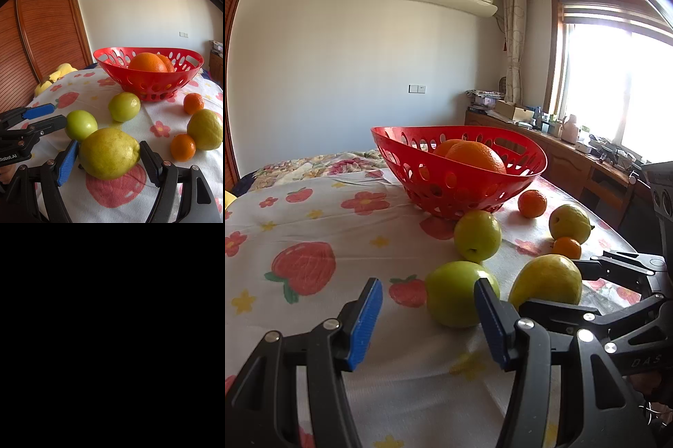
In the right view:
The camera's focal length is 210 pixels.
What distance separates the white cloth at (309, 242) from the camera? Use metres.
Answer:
About 0.200 metres
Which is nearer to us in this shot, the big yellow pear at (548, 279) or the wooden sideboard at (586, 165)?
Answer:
The big yellow pear
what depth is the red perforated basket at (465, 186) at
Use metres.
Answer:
About 0.197 metres
